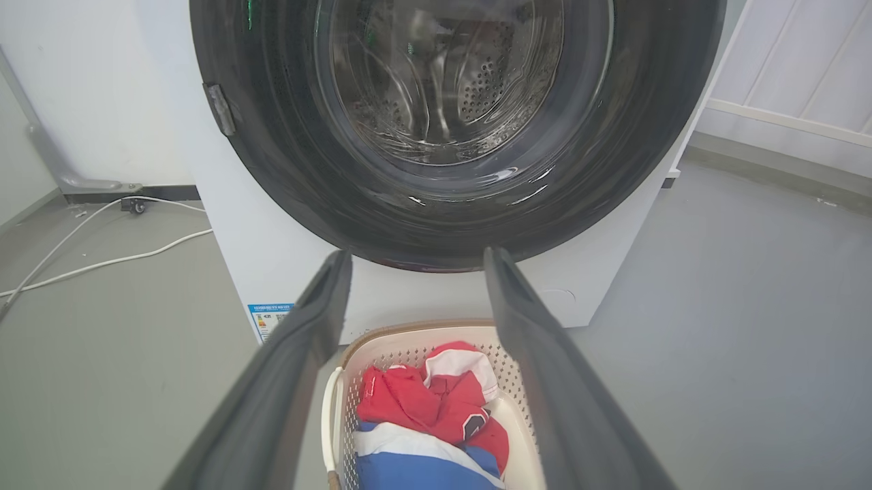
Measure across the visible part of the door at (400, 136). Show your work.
True size ≈ 48.0 cm
Edge pixels: (226, 136), (678, 136)
Size in pixels = 678 - 226 = 452 px
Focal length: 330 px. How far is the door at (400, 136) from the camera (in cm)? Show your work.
Depth = focal length · true size / size in pixels = 330 · 48.0 / 452 = 35.0 cm
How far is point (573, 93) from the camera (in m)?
0.398
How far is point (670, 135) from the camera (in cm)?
36.8
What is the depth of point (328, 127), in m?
0.369
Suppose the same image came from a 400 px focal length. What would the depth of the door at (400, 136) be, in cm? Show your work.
Depth = focal length · true size / size in pixels = 400 · 48.0 / 452 = 42.5 cm
